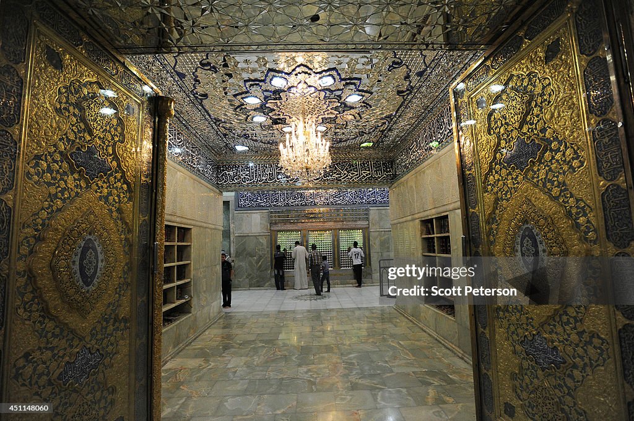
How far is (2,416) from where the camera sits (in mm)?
1071

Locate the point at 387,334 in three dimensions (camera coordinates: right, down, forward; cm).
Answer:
(97, 170, 418)

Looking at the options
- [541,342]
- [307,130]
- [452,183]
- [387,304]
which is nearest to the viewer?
[541,342]

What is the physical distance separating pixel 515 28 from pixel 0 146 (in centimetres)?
239

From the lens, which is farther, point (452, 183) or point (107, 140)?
point (452, 183)

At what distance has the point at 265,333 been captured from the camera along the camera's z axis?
4406 mm

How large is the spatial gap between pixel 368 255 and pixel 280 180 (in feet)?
16.7

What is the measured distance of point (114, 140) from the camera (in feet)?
5.64

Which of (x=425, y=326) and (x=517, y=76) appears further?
(x=425, y=326)

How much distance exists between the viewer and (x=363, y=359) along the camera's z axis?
3.26 metres

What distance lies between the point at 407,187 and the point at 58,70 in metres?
4.53

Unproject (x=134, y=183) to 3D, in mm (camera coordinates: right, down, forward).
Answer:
(-1125, -164, 1885)

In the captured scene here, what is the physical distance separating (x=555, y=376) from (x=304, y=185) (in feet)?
14.8

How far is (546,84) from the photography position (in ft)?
4.75

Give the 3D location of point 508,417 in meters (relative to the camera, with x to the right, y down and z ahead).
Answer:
(1.09, 1.18, 1.74)

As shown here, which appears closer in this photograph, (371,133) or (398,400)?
(398,400)

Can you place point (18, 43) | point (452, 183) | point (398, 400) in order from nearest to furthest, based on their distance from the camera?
point (18, 43)
point (398, 400)
point (452, 183)

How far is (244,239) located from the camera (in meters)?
9.42

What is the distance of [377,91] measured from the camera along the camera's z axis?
3.47m

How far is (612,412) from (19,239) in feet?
7.83

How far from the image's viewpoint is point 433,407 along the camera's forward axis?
2.27m

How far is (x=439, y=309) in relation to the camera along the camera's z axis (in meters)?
4.10

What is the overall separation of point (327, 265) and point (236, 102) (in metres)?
5.22
